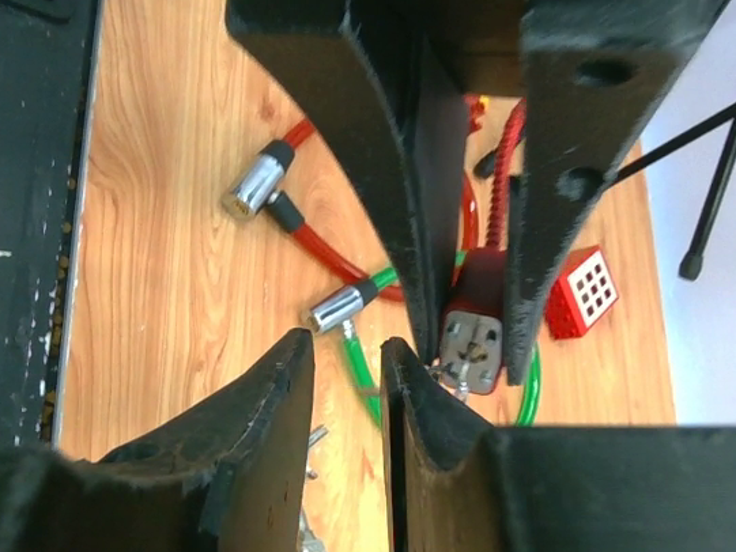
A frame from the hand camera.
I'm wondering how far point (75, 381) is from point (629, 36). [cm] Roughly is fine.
31 cm
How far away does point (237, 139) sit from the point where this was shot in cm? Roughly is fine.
39 cm
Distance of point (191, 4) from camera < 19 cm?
nope
